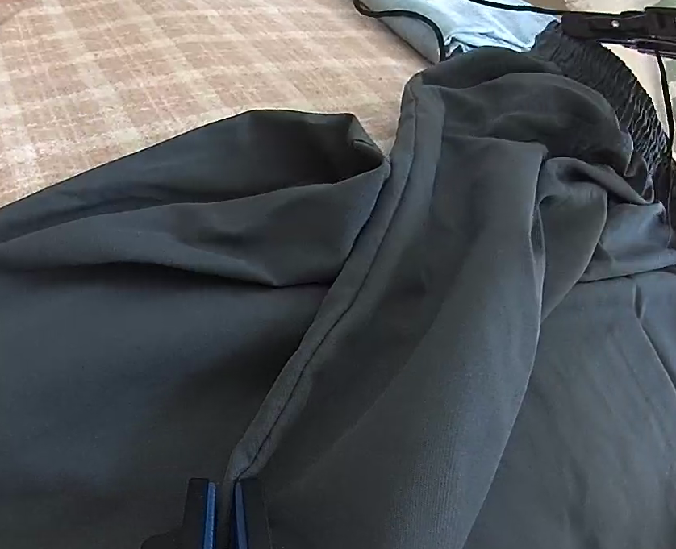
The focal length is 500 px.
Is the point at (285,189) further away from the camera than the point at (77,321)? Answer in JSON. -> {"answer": true}
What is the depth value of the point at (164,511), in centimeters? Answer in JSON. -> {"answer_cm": 10.9}
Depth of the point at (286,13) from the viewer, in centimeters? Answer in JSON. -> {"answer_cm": 33.3}
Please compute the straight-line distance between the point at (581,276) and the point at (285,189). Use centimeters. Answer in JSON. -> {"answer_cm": 15.4}
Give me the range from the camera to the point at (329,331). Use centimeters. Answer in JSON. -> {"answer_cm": 14.3}
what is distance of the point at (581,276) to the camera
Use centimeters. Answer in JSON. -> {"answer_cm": 22.7}
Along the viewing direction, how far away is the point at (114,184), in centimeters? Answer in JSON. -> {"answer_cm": 15.9}
